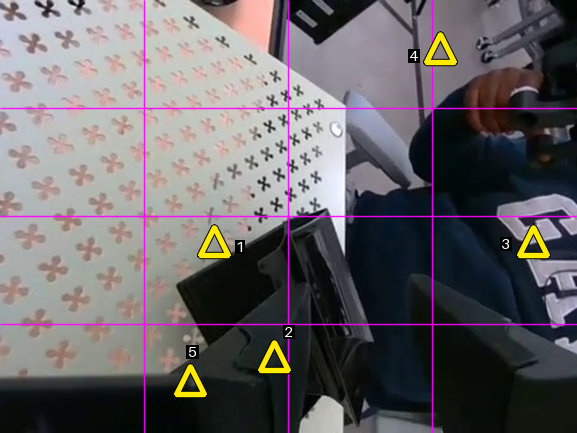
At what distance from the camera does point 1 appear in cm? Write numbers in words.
Sixteen centimetres.
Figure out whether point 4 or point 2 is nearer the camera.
Point 2.
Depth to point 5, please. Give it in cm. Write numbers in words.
Four centimetres.
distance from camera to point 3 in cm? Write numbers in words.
Fifty-two centimetres.
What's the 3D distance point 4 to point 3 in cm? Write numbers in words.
Three hundred eighteen centimetres.
